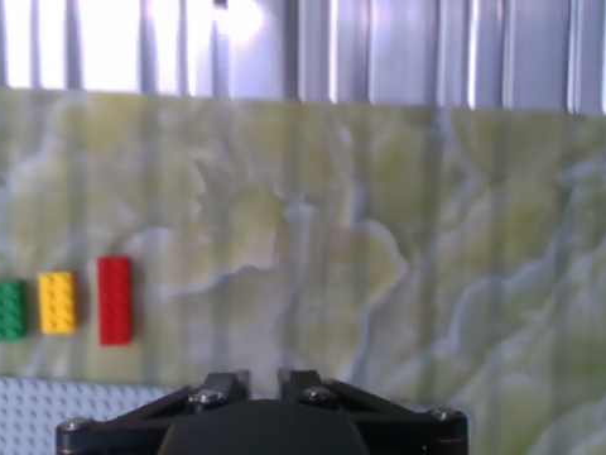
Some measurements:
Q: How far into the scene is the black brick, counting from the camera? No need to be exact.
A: I can't tell, because I don't see any black brick.
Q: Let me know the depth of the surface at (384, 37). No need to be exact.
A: 334 mm
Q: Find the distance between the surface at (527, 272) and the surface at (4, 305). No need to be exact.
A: 296 mm
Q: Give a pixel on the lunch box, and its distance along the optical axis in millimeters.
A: I don't see any lunch box in this image.
